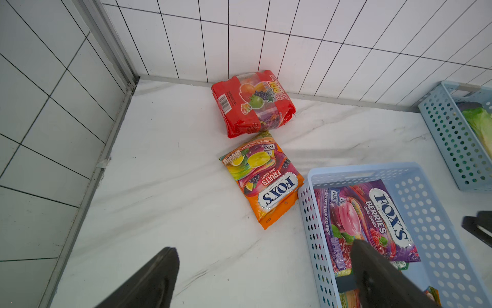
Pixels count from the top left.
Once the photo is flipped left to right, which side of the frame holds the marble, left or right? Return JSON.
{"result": "right"}
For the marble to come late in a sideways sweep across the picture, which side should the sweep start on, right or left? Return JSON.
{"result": "right"}
